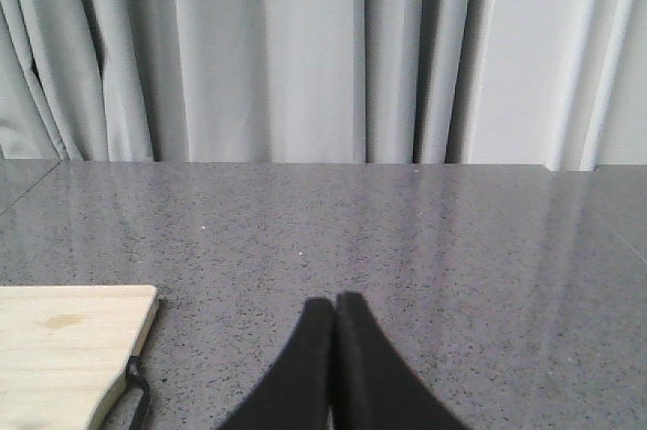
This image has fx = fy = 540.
### After a 0.3 m push forward along its pointing axis, is the end effector still shy of the cutting board near 60,343?
no

### Give the vertical distance between the gripper's pointing direction and the cutting board near 60,343 in the hand-mounted camera view. No need to be exact.
0.17 m down

### right of the claw: the cutting board near 60,343?
no

